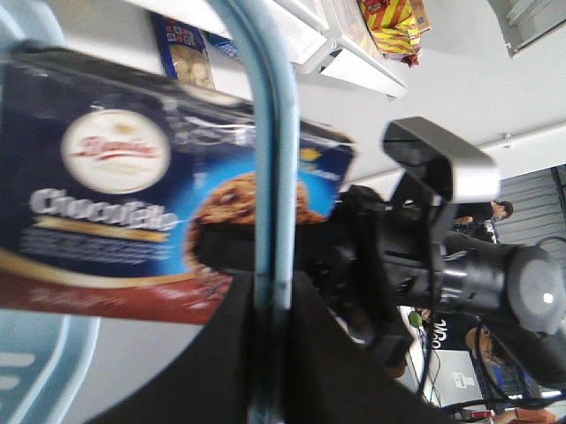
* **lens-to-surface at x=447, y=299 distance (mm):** 289
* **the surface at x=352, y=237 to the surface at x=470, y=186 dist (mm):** 69
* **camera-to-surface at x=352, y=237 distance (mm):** 242
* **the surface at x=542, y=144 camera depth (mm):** 1199
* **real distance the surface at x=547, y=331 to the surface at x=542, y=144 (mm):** 1054
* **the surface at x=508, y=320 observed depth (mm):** 310
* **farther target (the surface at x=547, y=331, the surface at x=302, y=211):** surface at x=547, y=331
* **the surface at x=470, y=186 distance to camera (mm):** 240
